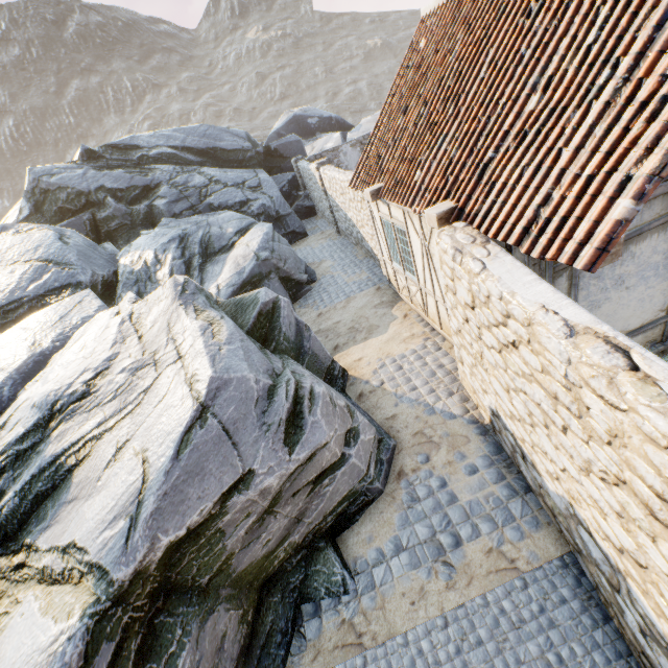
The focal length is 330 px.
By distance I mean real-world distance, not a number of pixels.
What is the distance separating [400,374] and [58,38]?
345 feet

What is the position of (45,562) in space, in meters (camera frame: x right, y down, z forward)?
(-2.99, 2.36, 3.46)

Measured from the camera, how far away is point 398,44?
2539 inches

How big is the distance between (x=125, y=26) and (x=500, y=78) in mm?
106552

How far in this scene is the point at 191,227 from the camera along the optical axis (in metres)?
13.1

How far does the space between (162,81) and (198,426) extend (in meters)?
92.5

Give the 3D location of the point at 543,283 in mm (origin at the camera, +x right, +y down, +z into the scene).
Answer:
(2003, -485, 3197)

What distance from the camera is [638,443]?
6.95 feet

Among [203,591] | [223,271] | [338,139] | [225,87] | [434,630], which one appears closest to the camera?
[203,591]

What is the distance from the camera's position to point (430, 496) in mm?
4902

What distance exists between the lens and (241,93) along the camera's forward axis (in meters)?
63.4

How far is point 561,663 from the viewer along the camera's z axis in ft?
10.6

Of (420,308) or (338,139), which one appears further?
(338,139)

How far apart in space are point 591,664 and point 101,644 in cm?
438

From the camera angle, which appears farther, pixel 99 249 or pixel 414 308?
pixel 99 249

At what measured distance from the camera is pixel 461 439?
5.45 m

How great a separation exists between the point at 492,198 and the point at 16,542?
23.7 feet

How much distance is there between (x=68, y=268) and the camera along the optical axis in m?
9.41

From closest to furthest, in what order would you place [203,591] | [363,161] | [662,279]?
[203,591] → [662,279] → [363,161]

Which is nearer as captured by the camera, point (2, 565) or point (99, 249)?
point (2, 565)

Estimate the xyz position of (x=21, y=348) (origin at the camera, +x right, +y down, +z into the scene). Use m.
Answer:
(-6.28, 0.28, 6.71)

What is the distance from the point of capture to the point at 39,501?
406 centimetres

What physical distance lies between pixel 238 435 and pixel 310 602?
102 inches
